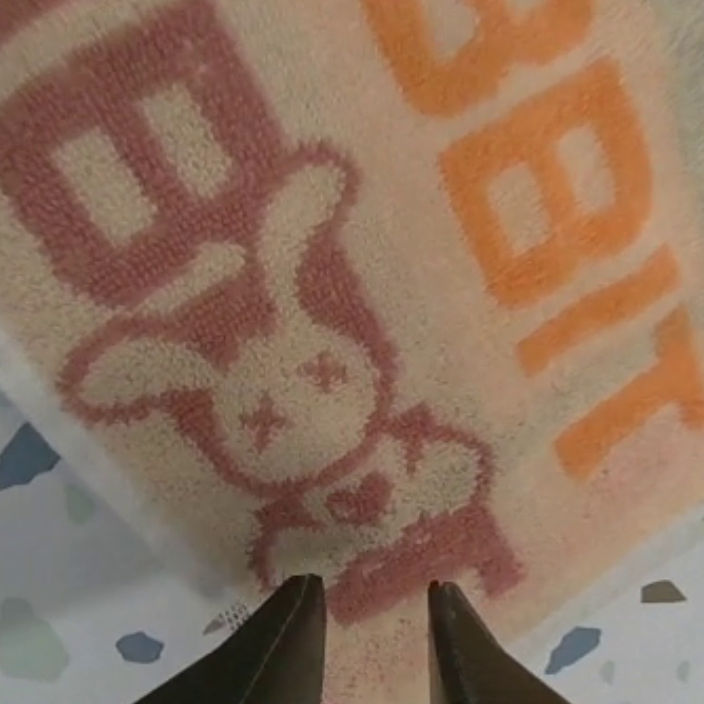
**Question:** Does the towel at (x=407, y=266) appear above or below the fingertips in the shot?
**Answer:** above

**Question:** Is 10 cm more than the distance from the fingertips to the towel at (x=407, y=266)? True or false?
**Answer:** true

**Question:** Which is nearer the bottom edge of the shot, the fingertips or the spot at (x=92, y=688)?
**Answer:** the spot at (x=92, y=688)

